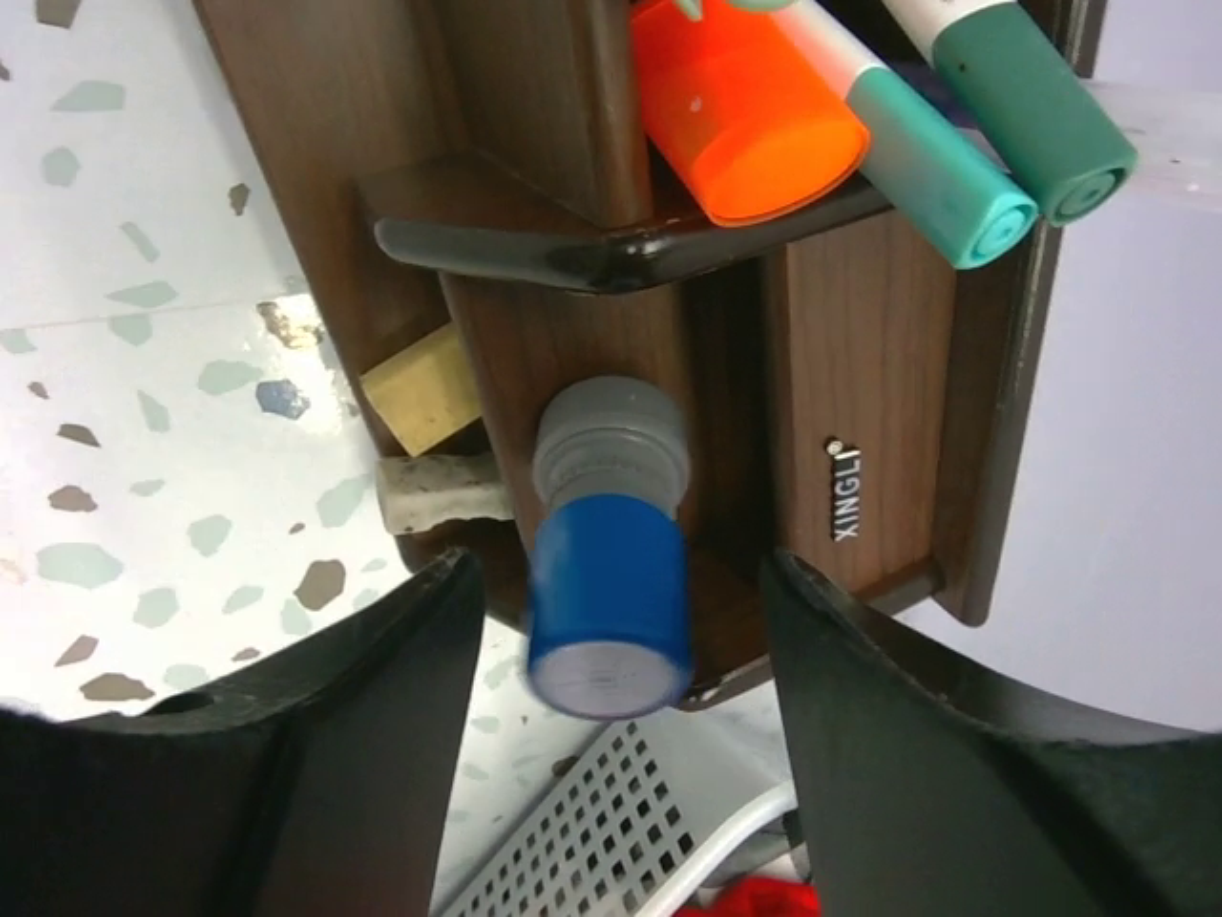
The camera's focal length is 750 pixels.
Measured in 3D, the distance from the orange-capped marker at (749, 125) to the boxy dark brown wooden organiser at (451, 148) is 0.09m.
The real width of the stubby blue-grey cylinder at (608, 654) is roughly 0.03m.
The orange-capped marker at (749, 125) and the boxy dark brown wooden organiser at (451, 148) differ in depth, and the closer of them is the orange-capped marker.
